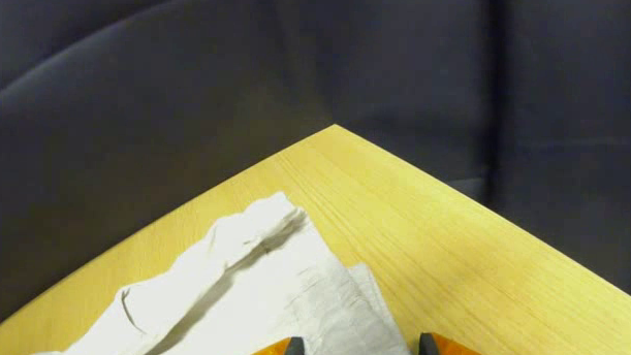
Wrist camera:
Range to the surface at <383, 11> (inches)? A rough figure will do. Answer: Around 17 inches.
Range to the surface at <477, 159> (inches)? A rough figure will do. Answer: Around 23 inches.
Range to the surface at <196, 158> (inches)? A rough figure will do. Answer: Around 16 inches.
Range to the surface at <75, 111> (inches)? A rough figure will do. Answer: Around 12 inches.
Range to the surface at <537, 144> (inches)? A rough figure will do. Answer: Around 18 inches.
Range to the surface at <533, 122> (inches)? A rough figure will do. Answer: Around 18 inches.
